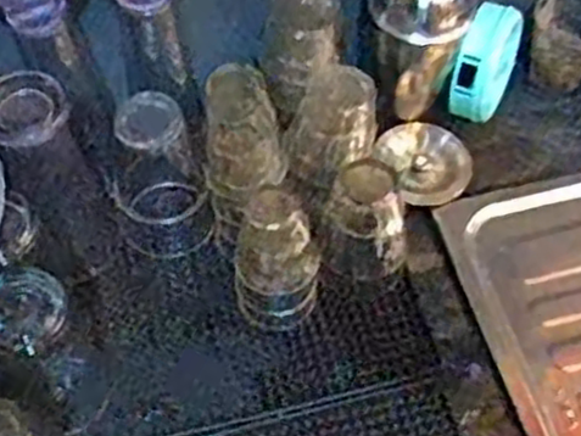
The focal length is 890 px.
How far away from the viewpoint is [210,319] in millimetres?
713

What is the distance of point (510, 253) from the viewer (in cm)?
74.9

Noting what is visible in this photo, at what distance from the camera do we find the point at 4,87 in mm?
610

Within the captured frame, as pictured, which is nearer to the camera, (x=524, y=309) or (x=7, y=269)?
(x=7, y=269)

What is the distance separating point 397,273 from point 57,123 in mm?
295

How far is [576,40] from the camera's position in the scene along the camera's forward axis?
82.4cm

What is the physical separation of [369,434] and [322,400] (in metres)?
0.044

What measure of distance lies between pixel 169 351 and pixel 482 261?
0.269 m

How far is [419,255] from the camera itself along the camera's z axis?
0.734 metres

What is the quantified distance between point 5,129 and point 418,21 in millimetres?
324

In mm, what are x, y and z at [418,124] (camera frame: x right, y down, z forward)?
(117, -85, 810)

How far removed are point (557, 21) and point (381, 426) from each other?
0.410m

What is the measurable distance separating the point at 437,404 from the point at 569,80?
1.155ft

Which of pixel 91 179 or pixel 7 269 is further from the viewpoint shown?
pixel 91 179

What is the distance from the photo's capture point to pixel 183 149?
2.208 feet

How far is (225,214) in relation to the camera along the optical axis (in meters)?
0.692

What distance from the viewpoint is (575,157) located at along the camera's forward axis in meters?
0.844

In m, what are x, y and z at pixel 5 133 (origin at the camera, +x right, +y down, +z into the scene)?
(-0.193, -0.057, 0.599)

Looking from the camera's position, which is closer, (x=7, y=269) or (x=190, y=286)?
(x=7, y=269)

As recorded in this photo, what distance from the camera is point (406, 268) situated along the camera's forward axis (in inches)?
28.65

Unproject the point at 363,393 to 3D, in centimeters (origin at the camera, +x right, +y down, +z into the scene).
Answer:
(5.6, 13.5, 67.9)
